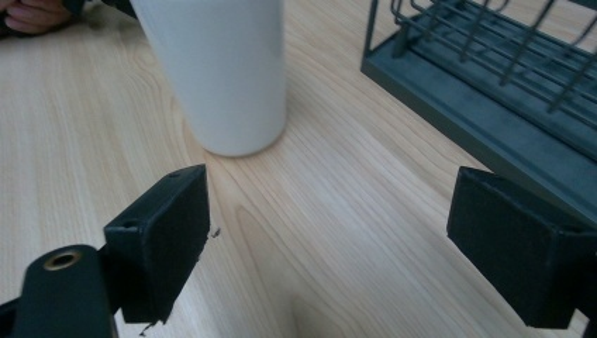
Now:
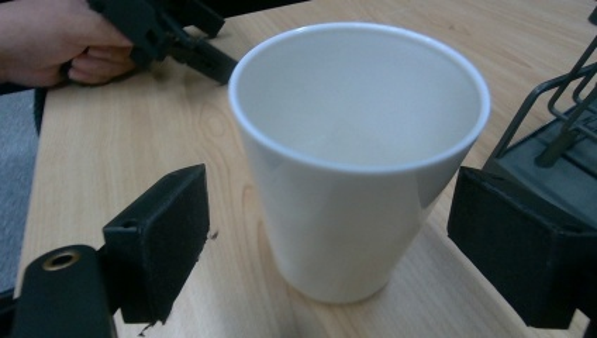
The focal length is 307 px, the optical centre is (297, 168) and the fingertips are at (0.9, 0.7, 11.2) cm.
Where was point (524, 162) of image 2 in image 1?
[386, 58]
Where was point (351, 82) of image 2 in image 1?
out of view
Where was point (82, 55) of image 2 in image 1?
[16, 3]
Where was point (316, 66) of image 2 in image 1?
out of view
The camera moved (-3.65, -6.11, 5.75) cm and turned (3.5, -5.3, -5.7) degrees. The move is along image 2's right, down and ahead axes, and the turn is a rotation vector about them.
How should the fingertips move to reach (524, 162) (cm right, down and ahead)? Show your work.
In image 1: (386, 58)
Lens distortion: small
With the camera's turn undone = (386, 58) rotated by (-3.5, 5.3, 5.7) degrees = (425, 86)
Shift in x = 425 - 524 = -99 px
Pixels from centre = 425 - 297 = 128 px
Depth = (focal length * move right - pixels from centre * move ahead) / shift = (307 * (-3.65) - 128 * 5.75) / (-99) = (-1120.55 - 736) / (-99) = -1856.55 / (-99) = 18.8 cm
Right of the camera = (x - centre x) * depth / focal length = (524 - 297) * 18.8 / 307 = 13.9 cm
Down from the camera = (y - centre y) * depth / focal length = (162 - 168) * 18.8 / 307 = -0.4 cm
Offset = (right, down, depth) - fingertips = (13.9, -0.4, 18.8) - (0.9, 0.7, 11.2) = (13.0, -1.1, 7.6) cm
Would closing now pinch that exact spot? no
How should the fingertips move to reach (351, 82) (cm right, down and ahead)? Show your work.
In image 1: out of view, so can't triangulate
Depth: about 12.9 cm
Right of the camera = (x - centre x) * depth / focal length = (351 - 297) * 12.9 / 307 = 2.3 cm
Down from the camera = (y - centre y) * depth / focal length = (82 - 168) * 12.9 / 307 = -3.6 cm
Offset = (right, down, depth) - fingertips = (2.3, -3.6, 12.9) - (0.9, 0.7, 11.2) = (1.4, -4.3, 1.7) cm
Would closing now pinch that exact spot? no
